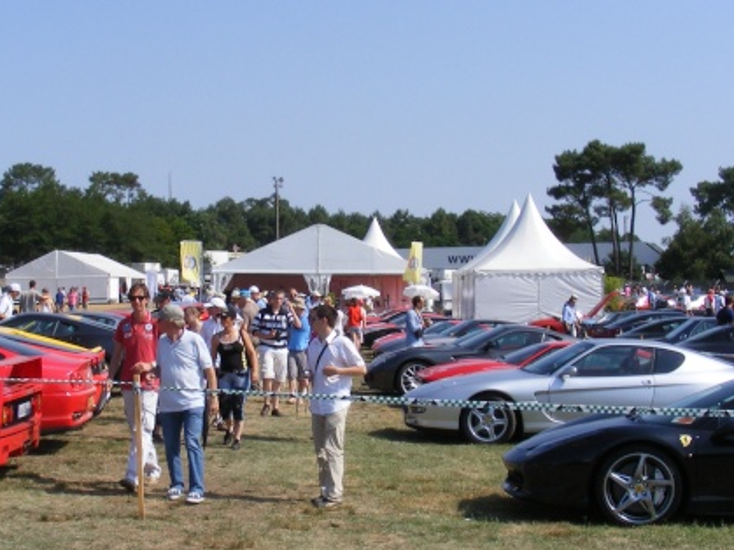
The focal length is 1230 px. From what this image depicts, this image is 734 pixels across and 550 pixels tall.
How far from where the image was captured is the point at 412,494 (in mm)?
10836

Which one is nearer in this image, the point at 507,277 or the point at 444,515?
the point at 444,515

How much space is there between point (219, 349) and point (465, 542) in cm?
569

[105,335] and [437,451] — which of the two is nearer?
[437,451]

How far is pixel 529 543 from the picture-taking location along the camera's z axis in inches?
343

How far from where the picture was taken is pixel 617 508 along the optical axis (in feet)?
30.9

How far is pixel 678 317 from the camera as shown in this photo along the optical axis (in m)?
27.1

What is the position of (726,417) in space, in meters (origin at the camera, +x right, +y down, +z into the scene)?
(2.69, 1.07, 9.44)

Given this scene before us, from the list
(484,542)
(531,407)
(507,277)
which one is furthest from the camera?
(507,277)

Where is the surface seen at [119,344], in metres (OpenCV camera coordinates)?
(-2.26, 0.64, 11.11)

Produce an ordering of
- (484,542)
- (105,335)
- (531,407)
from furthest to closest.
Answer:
1. (105,335)
2. (531,407)
3. (484,542)

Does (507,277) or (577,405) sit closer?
(577,405)

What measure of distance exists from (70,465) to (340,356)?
3.81 meters

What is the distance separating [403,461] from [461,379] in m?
2.06

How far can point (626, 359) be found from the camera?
14.0 metres

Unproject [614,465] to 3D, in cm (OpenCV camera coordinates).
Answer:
(186, 144, 944)

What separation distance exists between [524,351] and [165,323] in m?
8.45

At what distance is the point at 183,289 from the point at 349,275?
937cm

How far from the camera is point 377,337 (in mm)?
28547

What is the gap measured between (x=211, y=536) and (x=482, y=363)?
27.0 feet

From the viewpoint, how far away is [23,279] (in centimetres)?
5768

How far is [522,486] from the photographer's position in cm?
977

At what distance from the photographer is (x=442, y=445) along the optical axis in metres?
14.3
